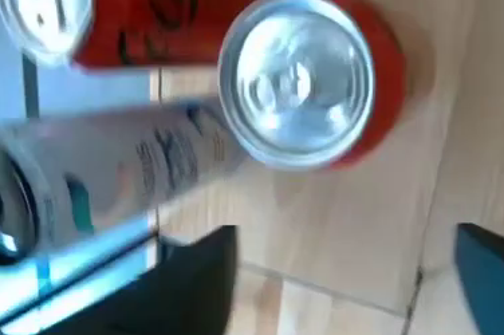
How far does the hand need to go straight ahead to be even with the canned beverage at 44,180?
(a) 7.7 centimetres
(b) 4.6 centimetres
b
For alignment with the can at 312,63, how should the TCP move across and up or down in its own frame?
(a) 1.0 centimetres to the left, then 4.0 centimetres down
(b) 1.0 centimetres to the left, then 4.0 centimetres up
b
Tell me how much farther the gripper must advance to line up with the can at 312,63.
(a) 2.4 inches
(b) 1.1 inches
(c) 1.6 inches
c
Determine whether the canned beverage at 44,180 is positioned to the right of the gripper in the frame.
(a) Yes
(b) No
b
